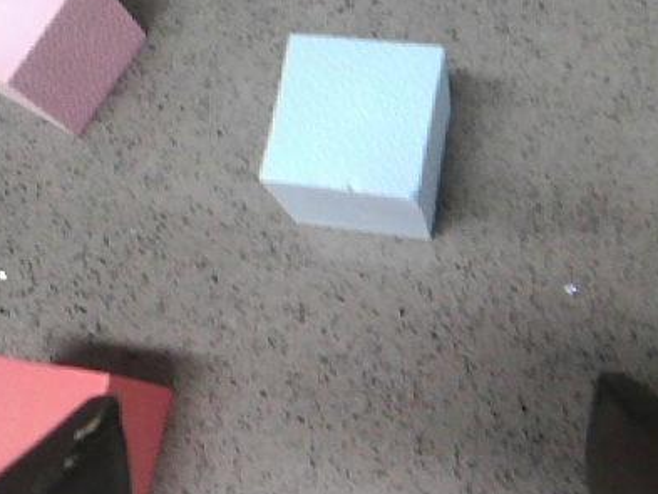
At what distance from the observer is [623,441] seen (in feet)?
0.33

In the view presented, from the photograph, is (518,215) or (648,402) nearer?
(648,402)

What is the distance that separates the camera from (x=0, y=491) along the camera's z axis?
0.306 feet

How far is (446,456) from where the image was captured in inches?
12.68

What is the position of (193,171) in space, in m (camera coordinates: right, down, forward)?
(-0.061, -0.034, 0.374)

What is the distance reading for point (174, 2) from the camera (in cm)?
40.0

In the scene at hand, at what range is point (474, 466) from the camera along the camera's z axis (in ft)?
1.05

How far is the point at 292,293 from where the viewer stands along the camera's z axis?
0.35 metres

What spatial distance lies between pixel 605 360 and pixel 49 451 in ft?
0.85

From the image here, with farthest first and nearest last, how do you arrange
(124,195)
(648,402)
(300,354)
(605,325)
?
(124,195), (300,354), (605,325), (648,402)

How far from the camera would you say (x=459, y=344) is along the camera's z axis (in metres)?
0.33

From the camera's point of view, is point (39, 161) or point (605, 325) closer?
point (605, 325)

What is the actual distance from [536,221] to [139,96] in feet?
0.63

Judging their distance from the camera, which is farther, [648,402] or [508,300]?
[508,300]

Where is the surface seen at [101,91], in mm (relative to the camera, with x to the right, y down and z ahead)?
(-106, -73, 387)

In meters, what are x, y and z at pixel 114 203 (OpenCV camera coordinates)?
(-0.097, -0.020, 0.378)

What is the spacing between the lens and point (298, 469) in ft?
1.09

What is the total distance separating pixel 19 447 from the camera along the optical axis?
11.55 inches

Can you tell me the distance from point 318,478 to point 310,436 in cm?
1.6

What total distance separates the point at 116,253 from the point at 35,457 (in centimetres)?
27.8

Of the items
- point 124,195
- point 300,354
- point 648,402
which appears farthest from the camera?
point 124,195

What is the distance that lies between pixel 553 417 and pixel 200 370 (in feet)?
0.47
